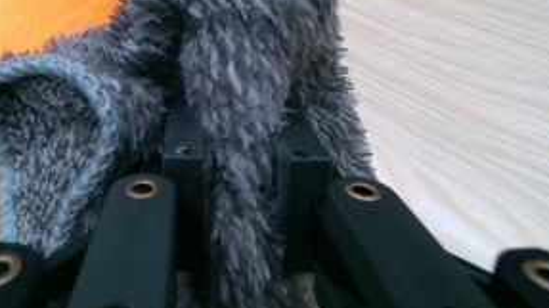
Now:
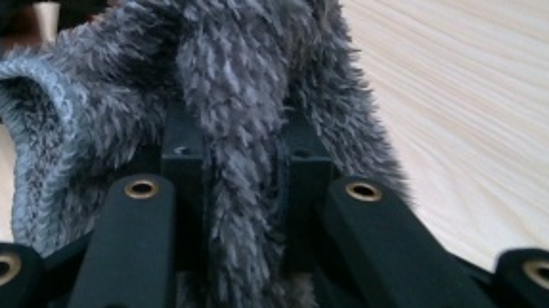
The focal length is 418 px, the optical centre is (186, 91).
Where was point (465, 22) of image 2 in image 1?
[401, 10]
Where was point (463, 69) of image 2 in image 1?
[400, 56]
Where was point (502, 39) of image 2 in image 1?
[434, 25]
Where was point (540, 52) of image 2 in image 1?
[469, 36]
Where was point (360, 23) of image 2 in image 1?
hidden
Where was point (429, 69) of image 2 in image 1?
[368, 58]
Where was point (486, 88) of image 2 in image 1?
[421, 73]
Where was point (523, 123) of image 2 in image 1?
[455, 105]
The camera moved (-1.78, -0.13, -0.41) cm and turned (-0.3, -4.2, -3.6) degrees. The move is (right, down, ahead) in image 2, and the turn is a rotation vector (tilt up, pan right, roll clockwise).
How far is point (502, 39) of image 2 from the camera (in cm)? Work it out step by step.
Same point in image 1: (434, 25)
Lens distortion: small
Without the rotation = (434, 25) rotated by (0.3, 4.2, 3.6) degrees = (482, 37)
Disparity in x = 482 - 502 = -20 px
Pixels from centre = 482 - 186 = 296 px
Depth = (focal length * move right - pixels from centre * move ahead) / disparity = (418 * (-1.78) - 296 * (-0.41)) / (-20) = (-744.04 - (-121.36)) / (-20) = -622.68 / (-20) = 31.1 cm
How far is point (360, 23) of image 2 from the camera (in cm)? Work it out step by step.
Same point in image 1: hidden, so can't triangulate
Estimated depth: about 33.6 cm
